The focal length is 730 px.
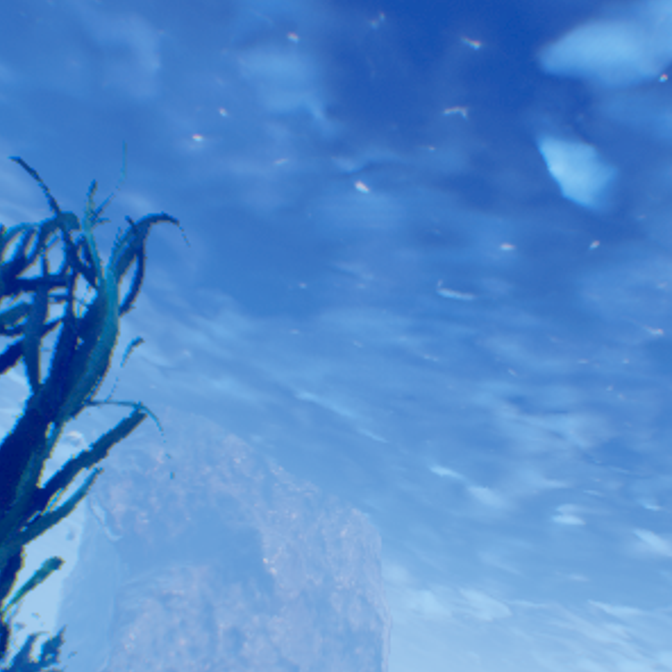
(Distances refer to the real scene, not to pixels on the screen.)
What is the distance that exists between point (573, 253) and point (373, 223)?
318cm

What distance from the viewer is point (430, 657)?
38.7 m

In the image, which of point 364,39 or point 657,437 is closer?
point 364,39

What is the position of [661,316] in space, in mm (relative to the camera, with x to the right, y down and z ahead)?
(5148, -252, 11389)

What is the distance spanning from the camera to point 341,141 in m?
11.2

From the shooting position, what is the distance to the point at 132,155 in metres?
13.1

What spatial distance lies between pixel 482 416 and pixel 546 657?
20416 millimetres

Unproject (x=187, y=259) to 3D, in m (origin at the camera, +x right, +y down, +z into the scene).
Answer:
(-2.85, -1.33, 15.02)

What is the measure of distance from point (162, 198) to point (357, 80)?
4.92 m

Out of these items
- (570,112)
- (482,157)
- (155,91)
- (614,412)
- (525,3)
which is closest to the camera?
(525,3)

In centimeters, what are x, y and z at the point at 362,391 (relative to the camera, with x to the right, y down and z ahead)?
(63, 136, 1672)

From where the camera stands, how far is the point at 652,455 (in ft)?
47.5

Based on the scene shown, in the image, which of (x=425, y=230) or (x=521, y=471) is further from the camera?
(x=521, y=471)

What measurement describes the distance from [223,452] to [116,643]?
20.1ft

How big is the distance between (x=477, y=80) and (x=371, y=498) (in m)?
14.7

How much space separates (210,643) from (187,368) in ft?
23.2

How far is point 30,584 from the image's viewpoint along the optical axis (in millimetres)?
4401

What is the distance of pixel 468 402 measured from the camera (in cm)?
1546

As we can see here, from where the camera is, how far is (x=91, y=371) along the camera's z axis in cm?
482

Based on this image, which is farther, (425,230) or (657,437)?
(657,437)

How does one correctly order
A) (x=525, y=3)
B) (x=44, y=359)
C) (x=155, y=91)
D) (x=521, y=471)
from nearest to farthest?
1. (x=525, y=3)
2. (x=155, y=91)
3. (x=521, y=471)
4. (x=44, y=359)

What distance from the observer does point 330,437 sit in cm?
1929

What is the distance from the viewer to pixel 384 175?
11.3 m
